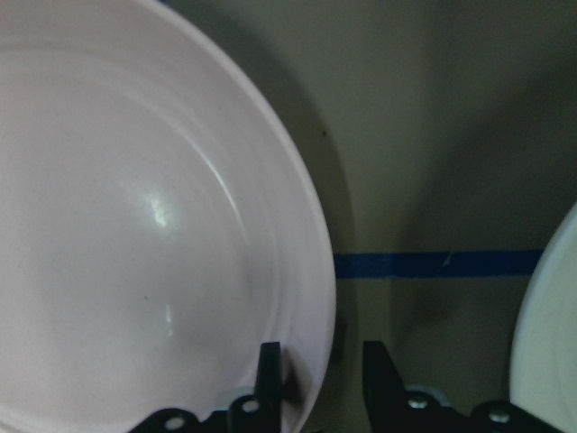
- What distance separates the point at <297, 50> from the camera in m?
- About 0.146 metres.
- What is the depth value of the point at <499, 183> in m?
- About 0.152 metres.
- For the log: distance between the point at <499, 183> and the point at <508, 87> in m?
- About 0.034 metres.
- Check whether the distance from the camera to the point at <508, 87> is below 0.25 metres. (Y/N)
- Y.
- distance from camera to the point at <334, 99> in m?
- About 0.149 metres.
- What depth does the camera see the point at <241, 360> at in m?
- About 0.162 metres.
- What's the z-distance of the point at <243, 105> from the camera in m?
- About 0.130 metres.
- For this image, determine the depth of the point at <285, 66>. Give it in m.
- About 0.147 metres.
